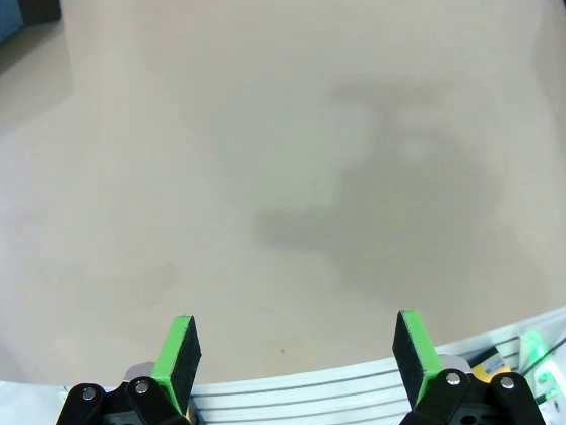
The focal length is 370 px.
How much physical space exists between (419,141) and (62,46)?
1.137ft

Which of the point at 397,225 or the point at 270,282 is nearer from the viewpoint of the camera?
the point at 397,225

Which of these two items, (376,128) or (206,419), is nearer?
(376,128)

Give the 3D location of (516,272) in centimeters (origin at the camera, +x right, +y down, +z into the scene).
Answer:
(21.4, 5.5, 28.8)

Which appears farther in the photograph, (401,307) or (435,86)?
(401,307)

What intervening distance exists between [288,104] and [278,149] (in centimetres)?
3.7

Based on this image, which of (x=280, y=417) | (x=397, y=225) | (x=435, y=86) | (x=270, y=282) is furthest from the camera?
(x=280, y=417)

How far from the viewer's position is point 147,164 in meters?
0.310

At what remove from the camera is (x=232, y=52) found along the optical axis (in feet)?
0.916

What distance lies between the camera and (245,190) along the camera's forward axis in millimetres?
304

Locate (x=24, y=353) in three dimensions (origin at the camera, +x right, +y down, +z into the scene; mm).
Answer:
(-361, 194, 397)

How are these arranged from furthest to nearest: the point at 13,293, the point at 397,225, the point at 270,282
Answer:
the point at 13,293 → the point at 270,282 → the point at 397,225

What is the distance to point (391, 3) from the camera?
253 mm

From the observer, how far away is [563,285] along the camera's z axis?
0.930ft

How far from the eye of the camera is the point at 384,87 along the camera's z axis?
270 mm

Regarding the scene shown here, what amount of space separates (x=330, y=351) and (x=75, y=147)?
1.029 ft

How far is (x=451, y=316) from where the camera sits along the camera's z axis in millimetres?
305

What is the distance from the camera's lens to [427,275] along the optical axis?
0.299 metres

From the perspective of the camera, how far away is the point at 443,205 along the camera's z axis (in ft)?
0.933

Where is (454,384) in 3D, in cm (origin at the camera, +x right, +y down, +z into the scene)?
(4.8, 4.8, 8.8)

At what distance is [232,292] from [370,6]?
272 millimetres

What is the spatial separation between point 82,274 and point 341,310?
0.267 metres

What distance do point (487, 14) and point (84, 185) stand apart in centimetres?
39.7
